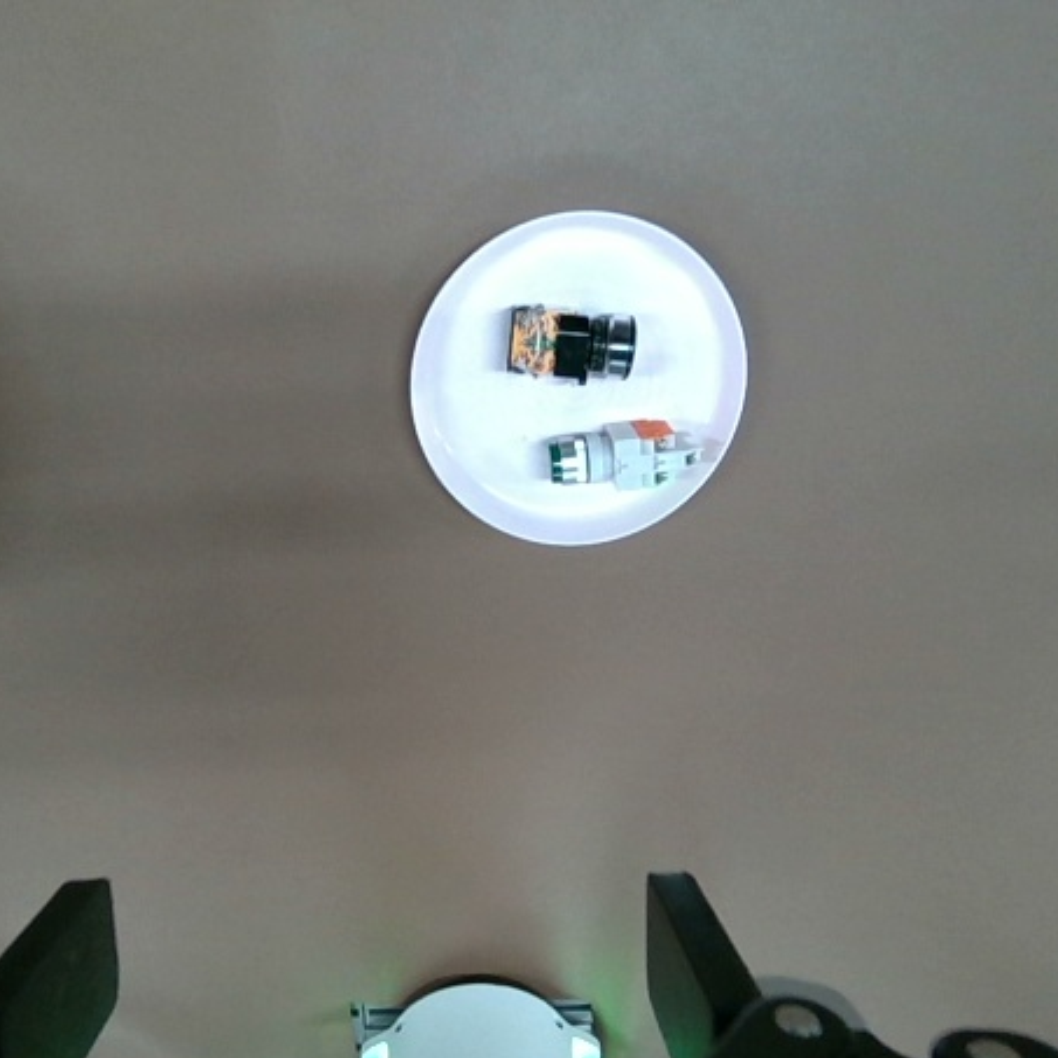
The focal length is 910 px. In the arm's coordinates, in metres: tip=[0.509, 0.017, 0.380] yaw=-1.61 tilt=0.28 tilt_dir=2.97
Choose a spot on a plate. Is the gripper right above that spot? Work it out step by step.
Plate: at (489, 421)
Spot straight below the gripper: (436, 417)
Error right in the picture ≈ 0.029 m
Error up in the picture ≈ -0.004 m
Picture right, in the arm's axes = (cos(yaw), sin(yaw)) = (cos(-1.61), sin(-1.61)) = (-0.039, -0.999)
Picture up, in the arm's axes = (-sin(yaw), cos(yaw)) = (0.999, -0.039)
Move = error right × picture right + error up × picture up = 0.029 × (-0.039, -0.999) + (-0.004) × (0.999, -0.039) = (-0.005, -0.029) m
Target = tip + move = (0.509, 0.017) + (-0.005, -0.029) = (0.504, -0.012) m
Length of the move = √((-0.005)² + (-0.029)²) = 0.029 m
Lined up (within 0.02 m)? 0.029 ≥ 0.02, so no
